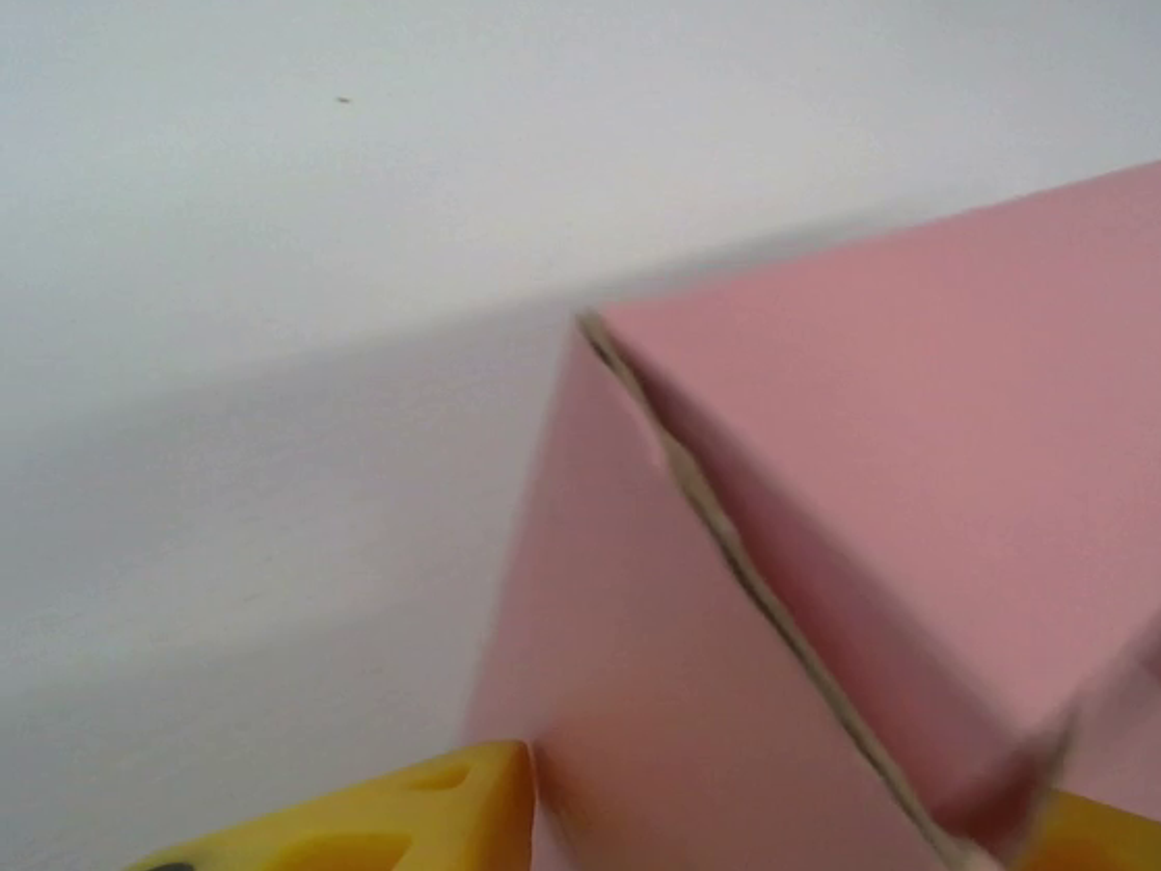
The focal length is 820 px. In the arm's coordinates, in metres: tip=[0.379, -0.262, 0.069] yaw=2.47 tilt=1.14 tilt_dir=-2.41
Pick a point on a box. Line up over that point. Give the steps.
Box: at (956, 398)
Where the gripper would land: (674, 782)
Offset right in the picture ≈ 0.006 m
Offset up in the picture ≈ 0.018 m
Picture right, in the arm's axes = (cos(yaw), sin(yaw)) = (cos(2.47), sin(2.47)) = (-0.783, 0.622)
Picture up, in the arm's axes = (-sin(yaw), cos(yaw)) = (-0.622, -0.783)
Move = offset right × picture right + offset up × picture up = 0.006 × (-0.783, 0.622) + 0.018 × (-0.622, -0.783) = (-0.016, -0.010) m
Goal = tip + move = (0.379, -0.262) + (-0.016, -0.010) = (0.363, -0.272) m
Distance to move = √((-0.016)² + (-0.010)²) = 0.019 m
Lined up to begin with (within 0.02 m)? 0.019 < 0.02, so yes
